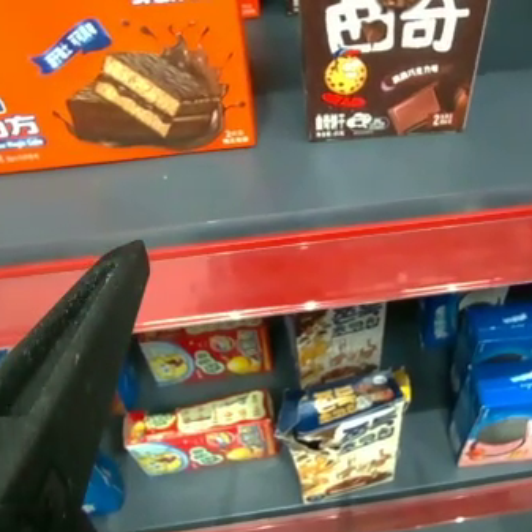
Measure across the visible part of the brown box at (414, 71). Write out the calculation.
True span ≈ 8.9 cm
Opposite edges: (303, 71), (475, 71)
Span in pixels = 475 − 303 = 172 px
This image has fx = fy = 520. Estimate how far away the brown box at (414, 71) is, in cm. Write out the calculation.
Depth = focal length × true span ÷ span in pixels = 520 × 8.9 ÷ 172 = 26.9 cm
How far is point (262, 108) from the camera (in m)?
0.314
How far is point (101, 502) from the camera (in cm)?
55.0
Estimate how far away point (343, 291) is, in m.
0.253
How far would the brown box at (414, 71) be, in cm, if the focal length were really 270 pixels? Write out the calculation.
Depth = focal length × true span ÷ span in pixels = 270 × 8.9 ÷ 172 = 14.0 cm
